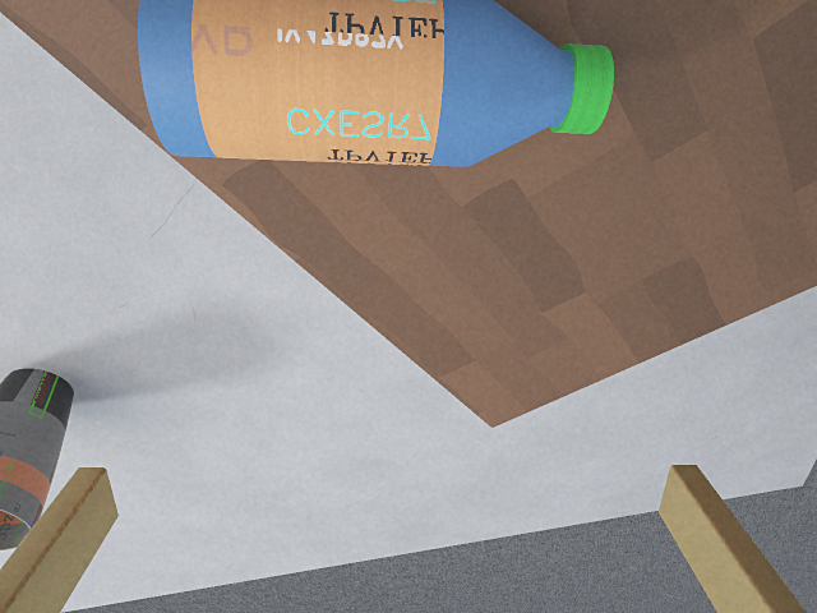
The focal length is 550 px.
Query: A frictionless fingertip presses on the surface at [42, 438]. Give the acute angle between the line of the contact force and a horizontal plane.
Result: around 7 degrees
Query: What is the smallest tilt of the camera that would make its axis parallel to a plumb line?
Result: around 44 degrees
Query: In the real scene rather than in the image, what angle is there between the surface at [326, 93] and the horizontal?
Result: around 12 degrees
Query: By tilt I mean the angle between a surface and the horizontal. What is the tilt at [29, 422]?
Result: around 82 degrees
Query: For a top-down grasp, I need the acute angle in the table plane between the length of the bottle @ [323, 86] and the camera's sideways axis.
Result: around 4 degrees
